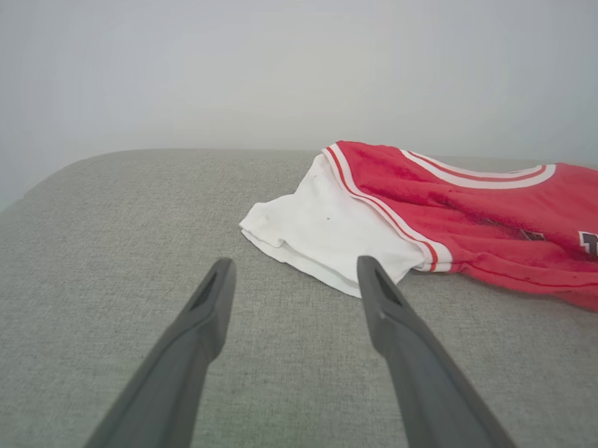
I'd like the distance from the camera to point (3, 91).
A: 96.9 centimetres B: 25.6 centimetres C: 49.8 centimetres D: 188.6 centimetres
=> C
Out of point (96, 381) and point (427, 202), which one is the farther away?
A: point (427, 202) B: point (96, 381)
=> A
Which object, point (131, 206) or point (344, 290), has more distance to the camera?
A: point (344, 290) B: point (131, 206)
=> B
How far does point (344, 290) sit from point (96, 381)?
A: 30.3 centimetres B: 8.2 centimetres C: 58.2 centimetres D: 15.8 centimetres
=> D
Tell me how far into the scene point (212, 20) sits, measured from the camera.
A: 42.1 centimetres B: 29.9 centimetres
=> A
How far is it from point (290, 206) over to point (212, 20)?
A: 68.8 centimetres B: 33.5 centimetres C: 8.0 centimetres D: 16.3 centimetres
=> B
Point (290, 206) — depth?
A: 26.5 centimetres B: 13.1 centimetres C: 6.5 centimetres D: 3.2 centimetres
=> A
